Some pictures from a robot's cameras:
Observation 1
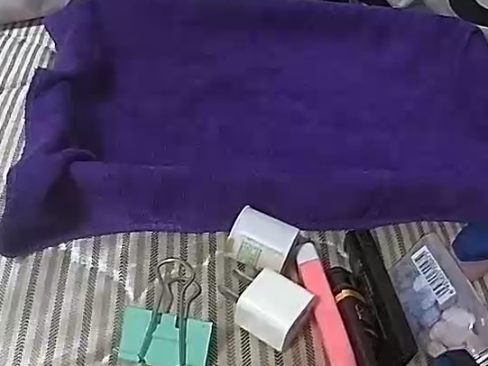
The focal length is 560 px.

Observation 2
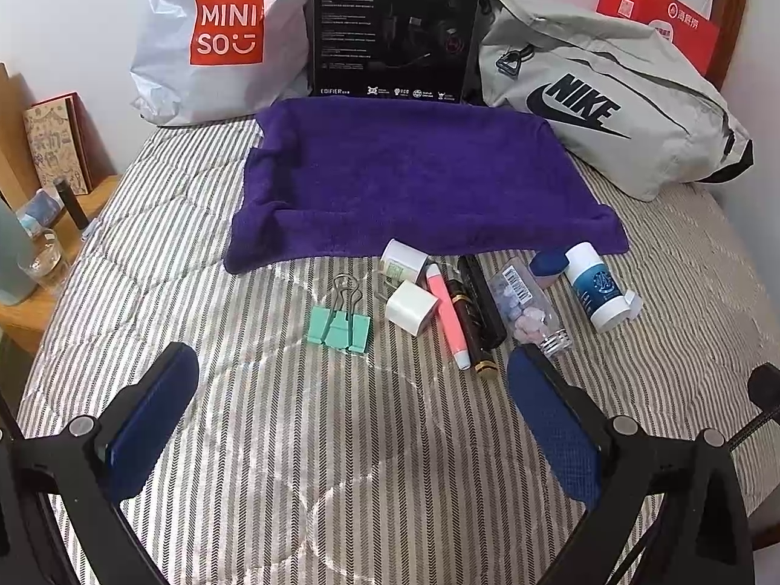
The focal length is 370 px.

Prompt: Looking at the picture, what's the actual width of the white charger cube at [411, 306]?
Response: From the image, the width of the white charger cube at [411, 306] is estimated at 3 cm.

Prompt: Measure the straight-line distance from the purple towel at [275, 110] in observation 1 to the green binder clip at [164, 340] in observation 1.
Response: The straight-line distance between the purple towel at [275, 110] in observation 1 and the green binder clip at [164, 340] in observation 1 is 19 cm.

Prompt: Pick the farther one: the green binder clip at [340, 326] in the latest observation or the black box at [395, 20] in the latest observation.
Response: Of the green binder clip at [340, 326] in the latest observation and the black box at [395, 20] in the latest observation, the more distant from the viewpoint is the black box.

